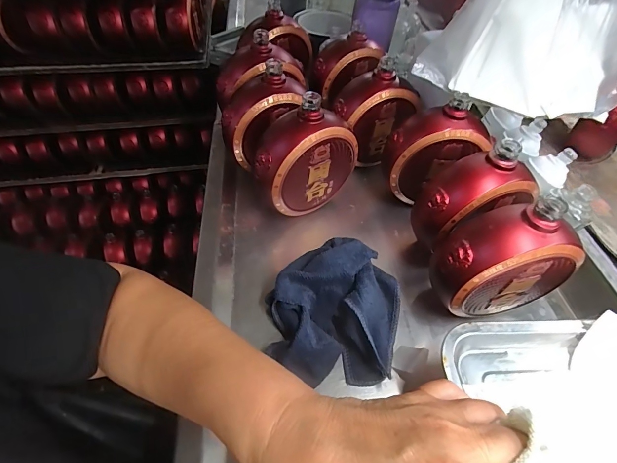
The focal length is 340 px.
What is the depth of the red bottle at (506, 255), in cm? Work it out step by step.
Edges: (431, 285), (576, 233)
Physical size ≈ 15.5 cm
Apparent size = sqrt((576 - 431)^2 + (285 - 233)^2) = 154 px
Distance = focal length * physical size / apparent size = 340 * 15.5 / 154 = 34.2 cm
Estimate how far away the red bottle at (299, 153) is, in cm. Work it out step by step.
Edges: (267, 196), (346, 123)
Physical size ≈ 13.6 cm
Apparent size = sqrt((346 - 267)^2 + (196 - 123)^2) = 108 px
Distance = focal length * physical size / apparent size = 340 * 13.6 / 108 = 42.8 cm
